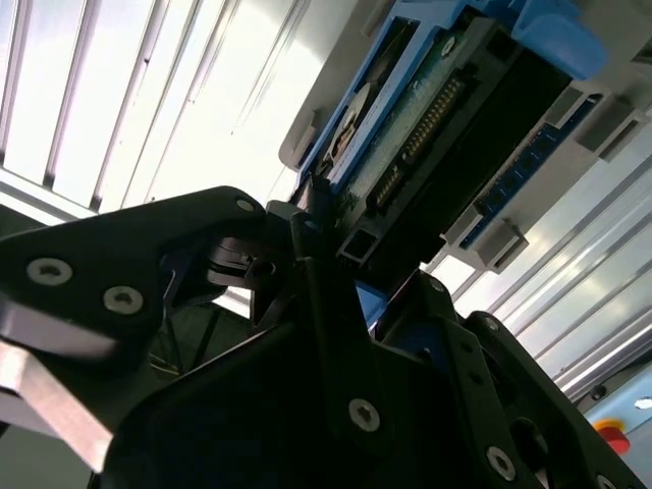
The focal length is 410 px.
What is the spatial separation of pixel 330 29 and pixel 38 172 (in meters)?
0.264

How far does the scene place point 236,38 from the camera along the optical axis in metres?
0.275

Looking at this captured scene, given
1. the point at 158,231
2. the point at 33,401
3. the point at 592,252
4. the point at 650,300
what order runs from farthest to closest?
the point at 650,300
the point at 592,252
the point at 158,231
the point at 33,401

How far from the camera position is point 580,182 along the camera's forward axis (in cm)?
31.6

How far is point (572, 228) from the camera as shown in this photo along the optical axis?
0.338m

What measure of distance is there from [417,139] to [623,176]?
0.300 metres

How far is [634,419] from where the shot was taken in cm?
39.7

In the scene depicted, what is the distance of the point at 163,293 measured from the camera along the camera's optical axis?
7.4cm

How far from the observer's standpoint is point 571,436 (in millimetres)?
87

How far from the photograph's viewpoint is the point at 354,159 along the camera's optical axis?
0.446 feet

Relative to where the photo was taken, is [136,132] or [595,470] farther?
[136,132]

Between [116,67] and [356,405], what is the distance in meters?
0.311

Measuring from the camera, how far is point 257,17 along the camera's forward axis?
26.8 cm

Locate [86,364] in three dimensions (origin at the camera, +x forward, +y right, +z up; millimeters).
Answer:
(64, -38, -19)

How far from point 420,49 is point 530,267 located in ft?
0.975

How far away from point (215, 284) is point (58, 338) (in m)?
0.047

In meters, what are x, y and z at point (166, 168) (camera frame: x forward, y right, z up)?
(0.327, -0.128, 0.060)

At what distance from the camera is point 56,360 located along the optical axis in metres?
0.063

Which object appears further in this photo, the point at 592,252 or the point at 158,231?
the point at 592,252

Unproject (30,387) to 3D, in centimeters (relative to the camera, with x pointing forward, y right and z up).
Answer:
(6.5, -4.8, -2.3)

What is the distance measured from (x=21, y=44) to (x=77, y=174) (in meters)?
0.098

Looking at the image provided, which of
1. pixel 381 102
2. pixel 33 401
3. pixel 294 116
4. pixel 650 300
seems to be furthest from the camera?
pixel 650 300

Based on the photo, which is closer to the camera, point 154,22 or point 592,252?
point 154,22
